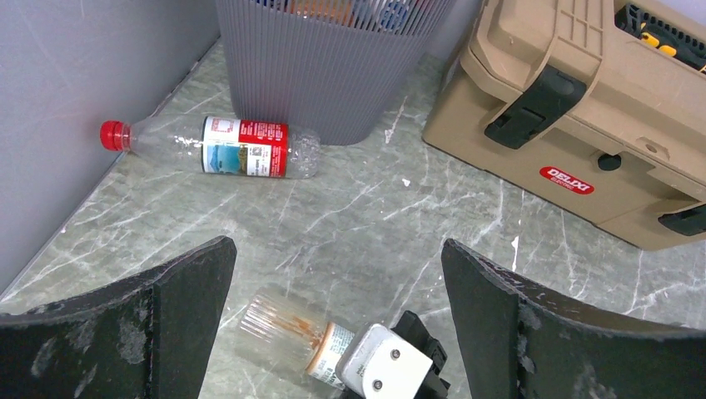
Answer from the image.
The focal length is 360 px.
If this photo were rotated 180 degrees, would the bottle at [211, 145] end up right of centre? Yes
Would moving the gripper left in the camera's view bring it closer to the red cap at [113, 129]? Yes
